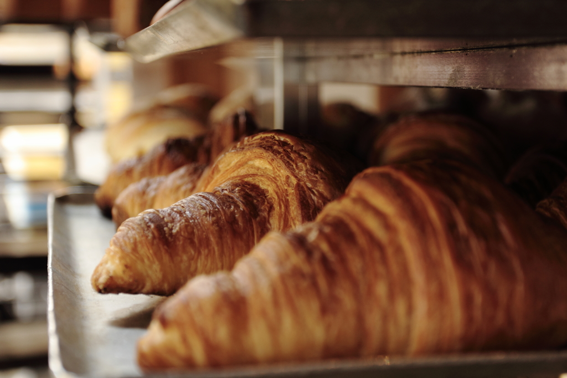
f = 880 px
> What's the range from the camera to the pastry on tray at [223, 213]? Tell me briefly.
Estimated at 358 mm.
